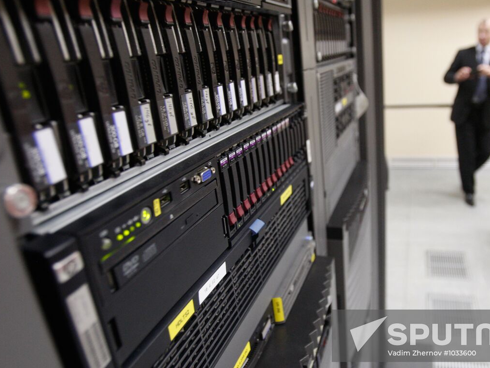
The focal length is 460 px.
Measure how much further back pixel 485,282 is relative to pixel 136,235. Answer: 224 cm
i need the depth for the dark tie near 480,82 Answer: 396 cm
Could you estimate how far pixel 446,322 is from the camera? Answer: 276 cm
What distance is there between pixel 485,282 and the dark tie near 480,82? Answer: 177 cm
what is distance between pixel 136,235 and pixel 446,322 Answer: 232 cm
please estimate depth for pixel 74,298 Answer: 80 cm
